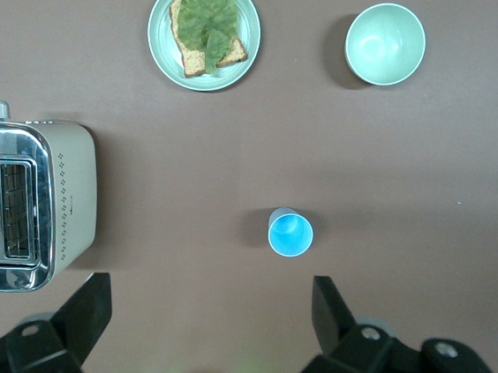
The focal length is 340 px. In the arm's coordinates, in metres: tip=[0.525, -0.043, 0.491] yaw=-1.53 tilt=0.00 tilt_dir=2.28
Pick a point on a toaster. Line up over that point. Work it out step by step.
Toaster: pixel (38, 165)
Spot straight below the gripper: (230, 174)
Offset right in the picture: about -0.267 m
Offset up in the picture: about 0.038 m
Picture right, in the arm's axes = (cos(yaw), sin(yaw)) = (cos(-1.53), sin(-1.53)) = (0.041, -0.999)
Picture up, in the arm's axes = (-sin(yaw), cos(yaw)) = (0.999, 0.041)
Move = offset right * picture right + offset up * picture up = -0.267 * (0.041, -0.999) + 0.038 * (0.999, 0.041) = (0.027, 0.268) m
New position = tip + move = (0.525, -0.043) + (0.027, 0.268) = (0.552, 0.225) m
Length of the move = sqrt(0.027^2 + 0.268^2) = 0.269 m
Lined up before the move (within 0.02 m)? 0.269 >= 0.02, so no
